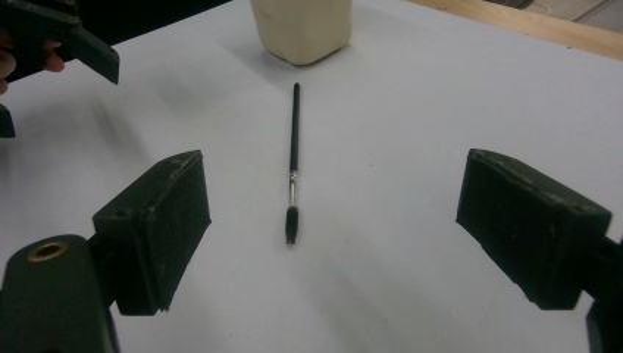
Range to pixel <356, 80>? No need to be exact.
30 cm

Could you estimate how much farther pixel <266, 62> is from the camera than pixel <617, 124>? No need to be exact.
11 cm

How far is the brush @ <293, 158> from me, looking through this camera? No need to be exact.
23 cm

